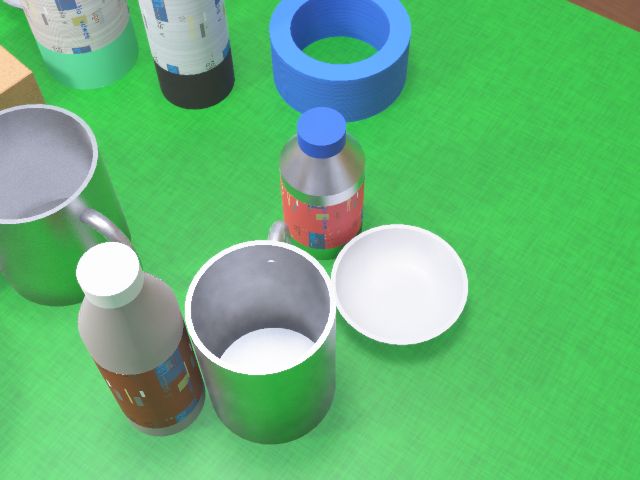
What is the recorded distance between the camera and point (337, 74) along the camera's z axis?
0.642 metres

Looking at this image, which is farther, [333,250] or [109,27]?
[109,27]

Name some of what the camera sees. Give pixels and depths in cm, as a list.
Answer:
- mug (41, 183): 62.0 cm

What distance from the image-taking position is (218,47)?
64.7 cm

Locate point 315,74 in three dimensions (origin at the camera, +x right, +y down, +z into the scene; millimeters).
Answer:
(-3, -121, 642)

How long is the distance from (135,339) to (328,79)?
0.903ft

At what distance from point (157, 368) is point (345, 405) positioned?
14.1 cm

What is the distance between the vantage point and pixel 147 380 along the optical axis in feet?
1.561

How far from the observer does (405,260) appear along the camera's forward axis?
0.608m

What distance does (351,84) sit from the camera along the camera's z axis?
643 millimetres

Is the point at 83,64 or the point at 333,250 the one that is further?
the point at 83,64

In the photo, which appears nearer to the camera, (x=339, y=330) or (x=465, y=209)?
(x=339, y=330)

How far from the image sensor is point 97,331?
0.444 metres

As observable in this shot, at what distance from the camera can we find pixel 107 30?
66.2cm

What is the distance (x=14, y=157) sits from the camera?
588 millimetres

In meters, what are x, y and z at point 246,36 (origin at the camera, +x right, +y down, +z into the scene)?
(-0.061, -0.169, 0.729)

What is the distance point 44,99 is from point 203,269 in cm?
29.0

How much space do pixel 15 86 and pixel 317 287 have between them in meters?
0.306
